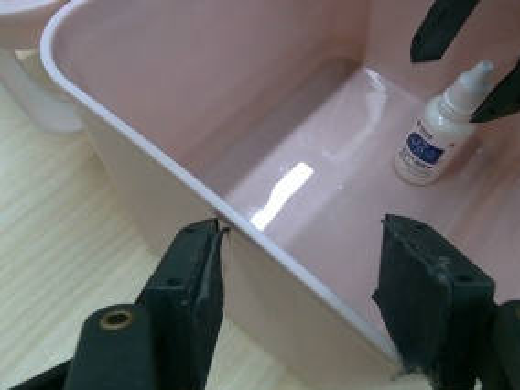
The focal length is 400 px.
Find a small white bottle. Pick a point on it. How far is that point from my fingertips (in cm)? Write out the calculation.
Where the fingertips would meet: at (304, 246), depth ≈ 11.4 cm
Small white bottle: at (442, 132), depth ≈ 21.1 cm
Ahead = object depth - fingertip depth = 21.1 - 11.4 = 9.7 cm
Right of the fingertips ≈ 8.1 cm
Down from the fingertips ≈ -5.4 cm
Distance = sqrt(ahead^2 + right^2 + down^2) = sqrt(9.7^2 + 8.1^2 + (-5.4)^2) = 13.7 cm
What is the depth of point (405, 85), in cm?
29.0
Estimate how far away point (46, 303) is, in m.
0.20
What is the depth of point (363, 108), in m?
0.28
